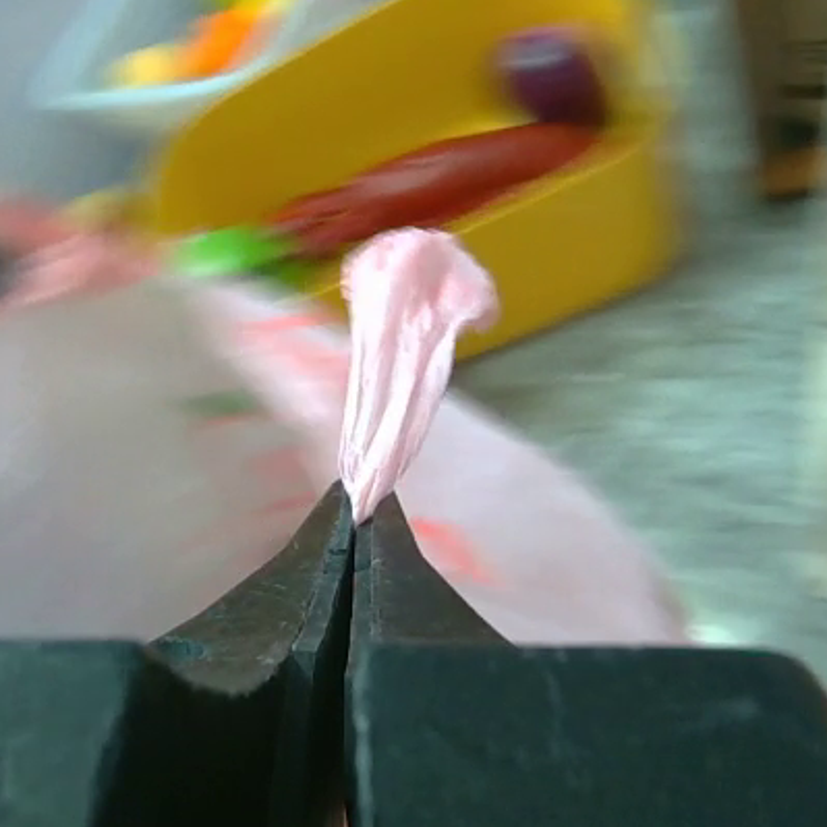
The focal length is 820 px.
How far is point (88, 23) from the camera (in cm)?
73.1
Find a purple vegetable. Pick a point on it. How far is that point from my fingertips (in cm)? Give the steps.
Where the fingertips would meet: pixel (359, 505), depth ≈ 14.9 cm
Purple vegetable: pixel (550, 75), depth ≈ 48.0 cm
Forward = object depth - fingertip depth = 48.0 - 14.9 = 33.1 cm
Right of the fingertips ≈ 10.1 cm
Down from the fingertips ≈ -21.3 cm
Distance = √(forward² + right² + down²) = √(33.1² + 10.1² + (-21.3)²) = 40.6 cm
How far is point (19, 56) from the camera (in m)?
0.710
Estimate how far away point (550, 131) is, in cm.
47.0
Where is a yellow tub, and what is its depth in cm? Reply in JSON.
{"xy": [398, 81], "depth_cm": 53.6}
